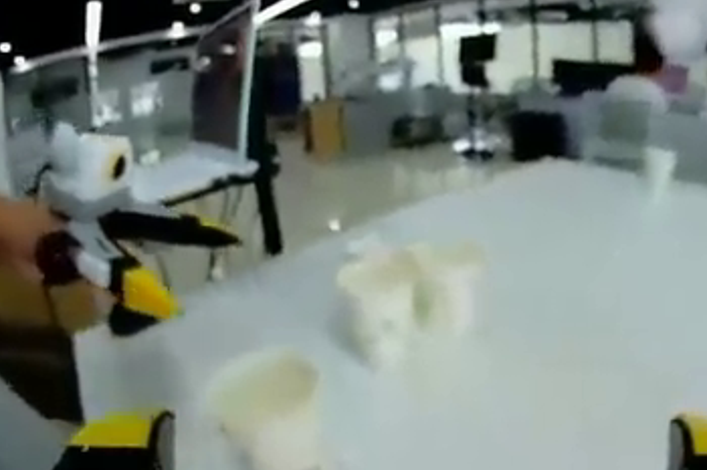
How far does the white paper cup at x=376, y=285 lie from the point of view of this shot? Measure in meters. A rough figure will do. 0.37 m.
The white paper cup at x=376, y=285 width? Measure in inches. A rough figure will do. 2 in.
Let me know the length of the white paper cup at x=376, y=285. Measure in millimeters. 108 mm.
